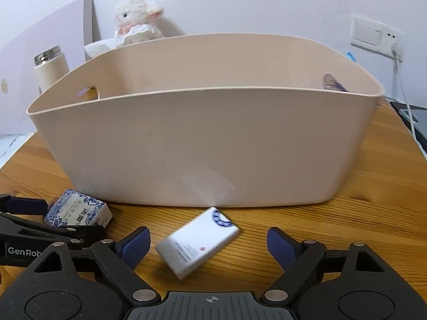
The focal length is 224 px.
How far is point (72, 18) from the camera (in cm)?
49.2
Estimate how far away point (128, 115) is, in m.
0.121
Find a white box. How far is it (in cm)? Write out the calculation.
Pixel: (197, 242)
Endpoints: (185, 224), (211, 256)
Span in pixels = √((211 − 185)² + (256 − 224)²) = 41 px
Physical span ≈ 3.2 cm
Distance = focal length × physical span / span in pixels = 224 × 3.2 / 41 = 17.5 cm
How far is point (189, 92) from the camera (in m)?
0.109
